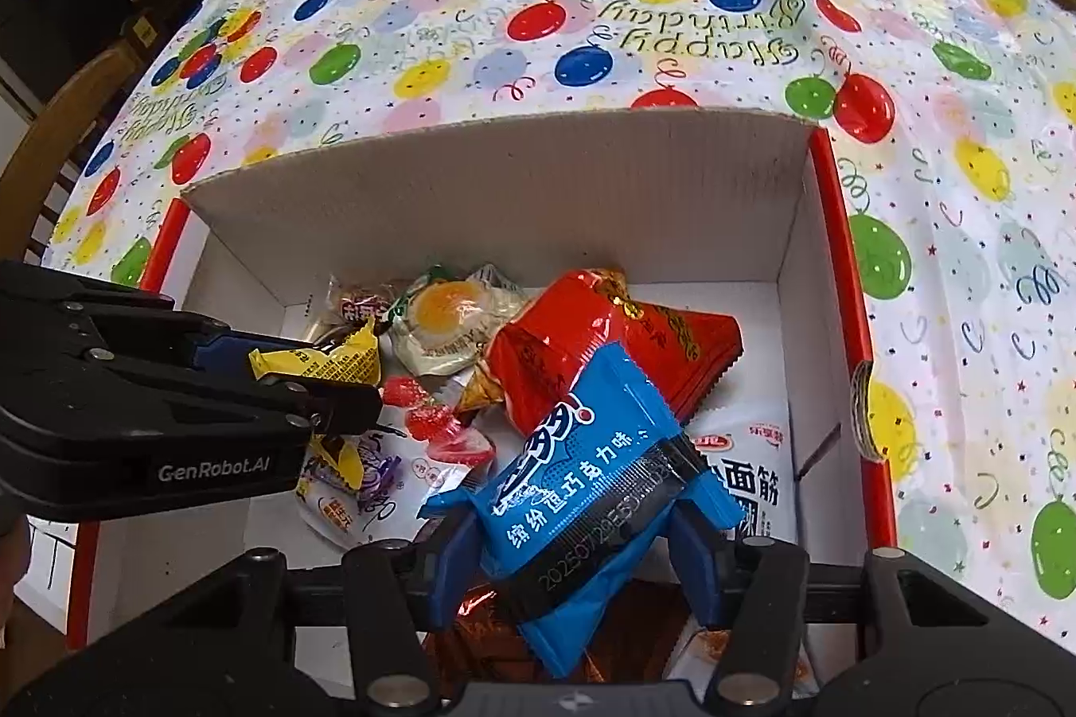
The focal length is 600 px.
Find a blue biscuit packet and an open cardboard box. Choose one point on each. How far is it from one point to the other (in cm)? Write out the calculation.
Blue biscuit packet: at (581, 472), depth ≈ 14.0 cm
Open cardboard box: at (501, 185), depth ≈ 23.0 cm
Gap across the image ≈ 10.3 cm
Depth gap = 23.0 - 14.0 = 9.0 cm
Distance = sqrt(gap across the image^2 + depth gap^2) = sqrt(10.3^2 + 9.0^2) = 13.7 cm
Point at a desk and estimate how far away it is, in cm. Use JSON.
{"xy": [979, 177], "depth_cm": 28.2}
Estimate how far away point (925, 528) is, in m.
0.221
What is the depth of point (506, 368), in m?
0.226
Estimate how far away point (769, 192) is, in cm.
21.9
